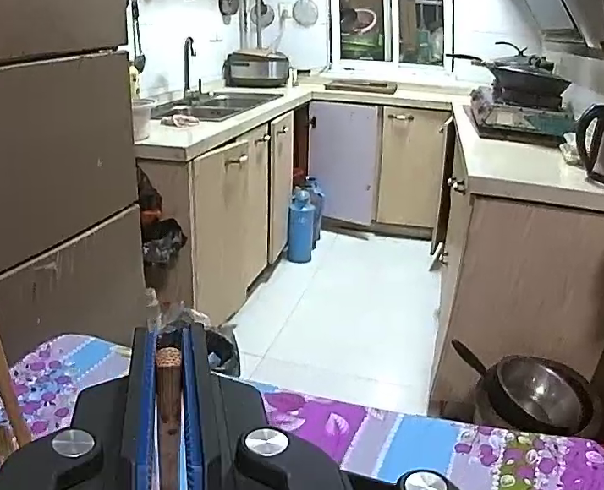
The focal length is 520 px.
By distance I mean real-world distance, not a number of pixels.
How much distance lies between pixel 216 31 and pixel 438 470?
8.830ft

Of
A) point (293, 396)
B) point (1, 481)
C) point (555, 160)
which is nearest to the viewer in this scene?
point (1, 481)

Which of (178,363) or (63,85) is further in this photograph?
(63,85)

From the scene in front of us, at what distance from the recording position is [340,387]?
1.73 metres

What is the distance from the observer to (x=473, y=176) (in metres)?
1.28

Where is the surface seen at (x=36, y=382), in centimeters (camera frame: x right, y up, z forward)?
(-32.7, -18.3, 58.5)

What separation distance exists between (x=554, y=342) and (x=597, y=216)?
385 millimetres

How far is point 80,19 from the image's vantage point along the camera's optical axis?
82.5 centimetres

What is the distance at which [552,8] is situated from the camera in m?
1.78

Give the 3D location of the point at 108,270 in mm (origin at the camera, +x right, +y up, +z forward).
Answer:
(-403, -58, 1042)

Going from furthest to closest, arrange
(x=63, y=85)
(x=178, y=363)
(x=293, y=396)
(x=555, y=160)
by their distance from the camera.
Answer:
(x=555, y=160), (x=63, y=85), (x=293, y=396), (x=178, y=363)

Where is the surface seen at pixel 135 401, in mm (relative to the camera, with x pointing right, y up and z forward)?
(-30, -30, 90)

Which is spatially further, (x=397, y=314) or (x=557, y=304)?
(x=397, y=314)

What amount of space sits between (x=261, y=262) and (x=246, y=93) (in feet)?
3.06

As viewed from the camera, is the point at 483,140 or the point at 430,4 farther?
the point at 430,4

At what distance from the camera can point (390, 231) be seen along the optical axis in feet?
9.74

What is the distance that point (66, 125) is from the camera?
84.9 cm

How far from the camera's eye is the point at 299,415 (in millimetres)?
584

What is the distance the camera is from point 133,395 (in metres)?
0.09

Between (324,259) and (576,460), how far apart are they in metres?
2.17

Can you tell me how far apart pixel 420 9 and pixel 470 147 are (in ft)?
5.89

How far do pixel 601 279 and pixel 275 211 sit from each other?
57.39 inches

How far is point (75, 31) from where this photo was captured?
32.29 inches
